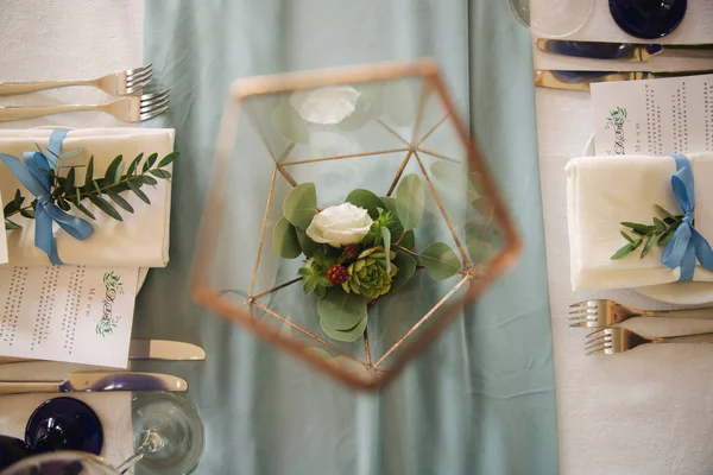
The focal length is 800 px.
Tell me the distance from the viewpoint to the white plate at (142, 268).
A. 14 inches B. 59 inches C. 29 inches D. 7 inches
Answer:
C
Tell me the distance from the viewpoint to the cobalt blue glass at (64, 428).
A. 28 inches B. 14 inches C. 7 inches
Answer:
A
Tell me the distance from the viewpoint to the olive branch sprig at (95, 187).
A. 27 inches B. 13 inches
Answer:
A
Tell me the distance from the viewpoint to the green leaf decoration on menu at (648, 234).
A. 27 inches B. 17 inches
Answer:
A
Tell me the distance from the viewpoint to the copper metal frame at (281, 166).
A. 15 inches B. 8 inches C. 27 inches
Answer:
C
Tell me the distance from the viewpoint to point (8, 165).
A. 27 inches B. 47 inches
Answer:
A
